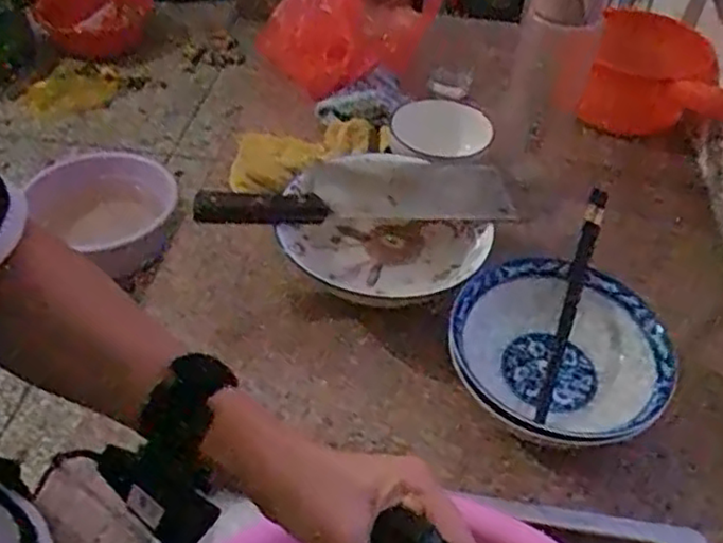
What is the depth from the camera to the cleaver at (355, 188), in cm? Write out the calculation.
Opposite edges: (198, 193), (507, 188)
Actual size across the line of sight ≈ 29.4 cm
Apparent size = √((507 − 198)² + (193 − 188)²) = 309 px
Focal length ≈ 730 px
Distance from the camera = focal length × actual size / apparent size = 730 × 29.4 / 309 = 69.5 cm
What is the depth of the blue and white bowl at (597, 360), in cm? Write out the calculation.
Opposite edges: (448, 349), (674, 349)
Actual size across the line of sight ≈ 18.8 cm
Apparent size = 674 − 448 = 226 px
Distance from the camera = focal length × actual size / apparent size = 730 × 18.8 / 226 = 60.7 cm
